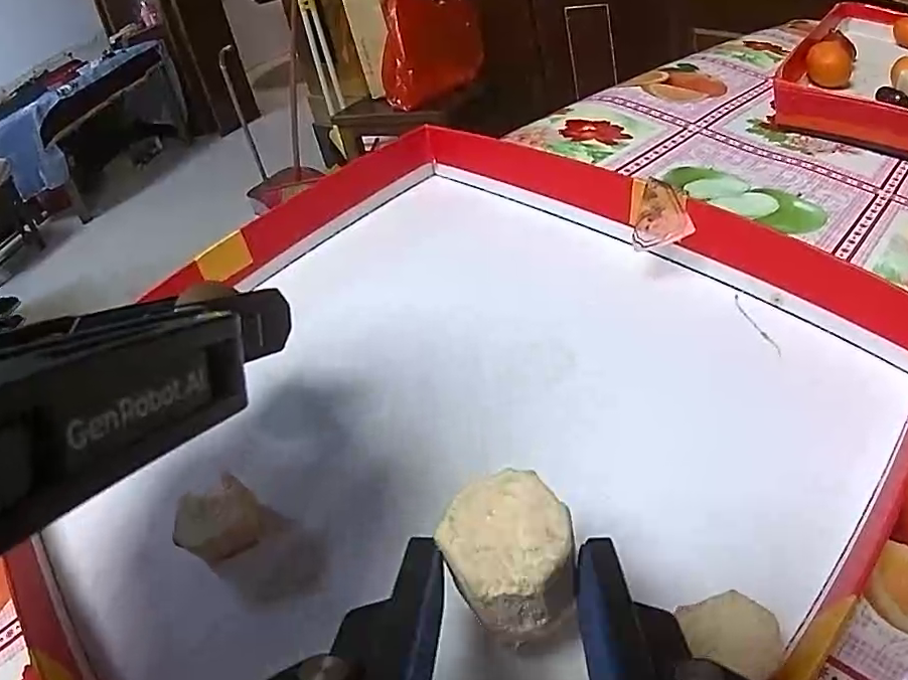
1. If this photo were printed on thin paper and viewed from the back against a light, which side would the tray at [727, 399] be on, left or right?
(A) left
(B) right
(A)
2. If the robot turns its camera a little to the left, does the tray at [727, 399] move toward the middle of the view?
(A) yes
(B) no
(B)
